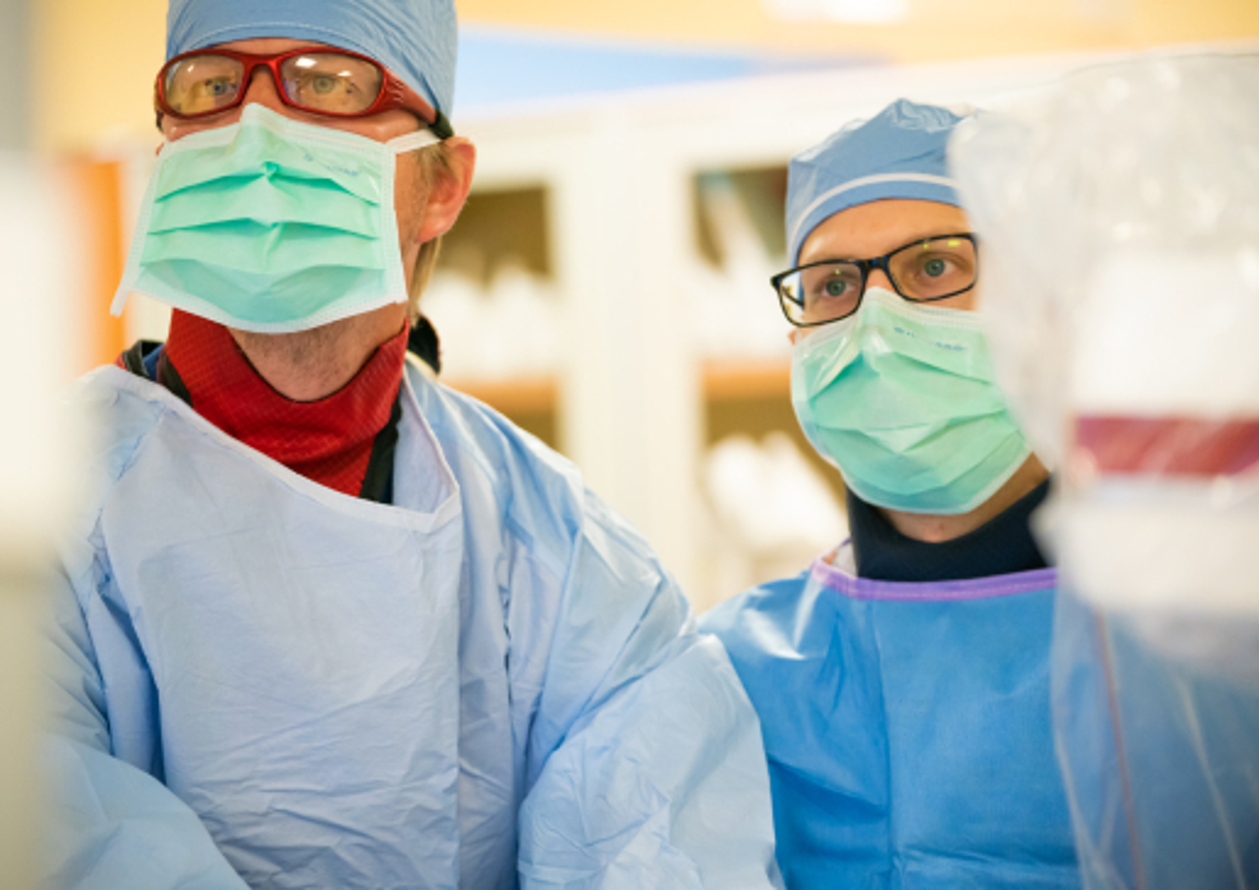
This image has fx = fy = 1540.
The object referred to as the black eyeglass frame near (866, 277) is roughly 0.118 metres long.
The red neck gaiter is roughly 0.120 metres across.
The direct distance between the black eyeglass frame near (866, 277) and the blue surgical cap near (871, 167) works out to 0.072 metres.
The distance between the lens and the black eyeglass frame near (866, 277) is 0.889 metres.
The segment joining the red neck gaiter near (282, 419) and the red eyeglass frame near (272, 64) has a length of 0.191 metres.
